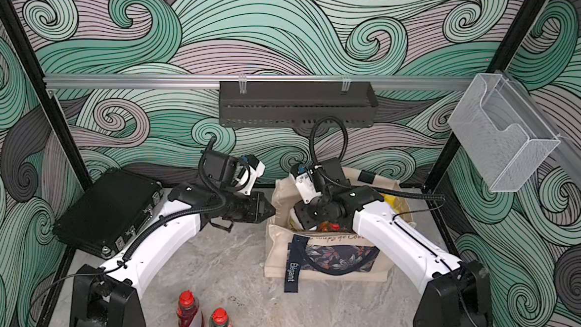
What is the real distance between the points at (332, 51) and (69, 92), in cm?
73.1
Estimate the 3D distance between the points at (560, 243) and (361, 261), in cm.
41.1
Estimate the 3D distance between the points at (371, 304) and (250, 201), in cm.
46.7
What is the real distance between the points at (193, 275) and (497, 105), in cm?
93.2
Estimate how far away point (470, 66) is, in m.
0.96
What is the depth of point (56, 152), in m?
1.09
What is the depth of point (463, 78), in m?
0.97
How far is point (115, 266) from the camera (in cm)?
50.8
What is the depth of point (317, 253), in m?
0.92
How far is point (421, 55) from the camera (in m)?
0.93
